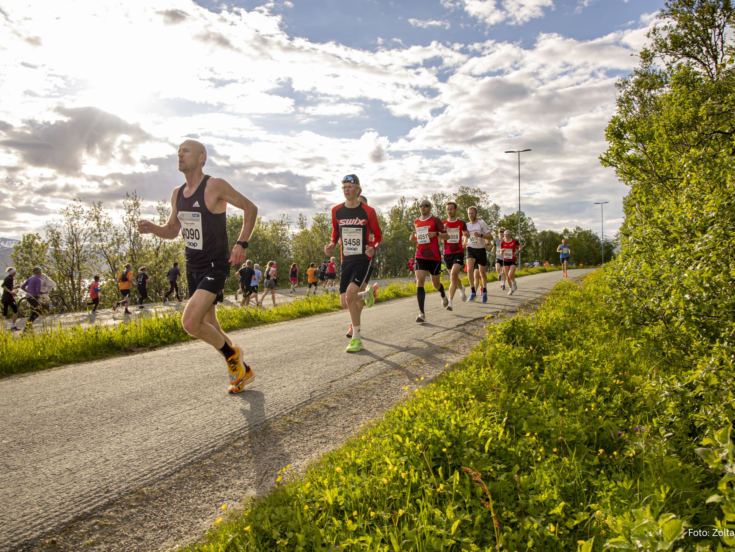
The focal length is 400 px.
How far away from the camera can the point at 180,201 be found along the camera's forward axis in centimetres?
407

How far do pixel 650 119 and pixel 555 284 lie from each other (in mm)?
9847

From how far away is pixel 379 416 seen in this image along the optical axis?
330cm

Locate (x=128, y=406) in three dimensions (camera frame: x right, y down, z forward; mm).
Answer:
(-2138, 1159, 3554)

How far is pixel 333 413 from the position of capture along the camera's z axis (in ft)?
11.1

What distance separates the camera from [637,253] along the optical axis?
5042mm

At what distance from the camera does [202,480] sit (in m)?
2.40

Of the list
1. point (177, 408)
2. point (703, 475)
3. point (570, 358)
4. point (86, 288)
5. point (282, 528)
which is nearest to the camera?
point (282, 528)

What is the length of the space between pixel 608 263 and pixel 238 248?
298 inches

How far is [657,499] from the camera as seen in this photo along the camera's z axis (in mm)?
2005

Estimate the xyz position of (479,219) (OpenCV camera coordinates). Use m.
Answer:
(3.07, -1.56, 11.17)

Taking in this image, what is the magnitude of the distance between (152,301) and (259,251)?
3805 centimetres

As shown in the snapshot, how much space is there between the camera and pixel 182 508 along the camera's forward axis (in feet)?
7.03

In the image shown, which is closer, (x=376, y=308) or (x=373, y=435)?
(x=373, y=435)

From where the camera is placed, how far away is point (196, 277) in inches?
157

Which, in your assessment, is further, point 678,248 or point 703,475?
point 678,248

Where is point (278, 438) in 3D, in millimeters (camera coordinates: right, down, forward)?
(-648, 1184, 2922)

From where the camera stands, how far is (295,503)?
1.99m

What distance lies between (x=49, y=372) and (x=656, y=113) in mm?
10714

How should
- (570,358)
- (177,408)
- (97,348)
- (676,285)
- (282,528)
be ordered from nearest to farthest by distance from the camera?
(282,528), (676,285), (177,408), (570,358), (97,348)

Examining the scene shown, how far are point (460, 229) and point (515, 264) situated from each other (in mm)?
5853

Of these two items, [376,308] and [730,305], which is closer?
[730,305]

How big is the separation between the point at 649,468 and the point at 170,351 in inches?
231
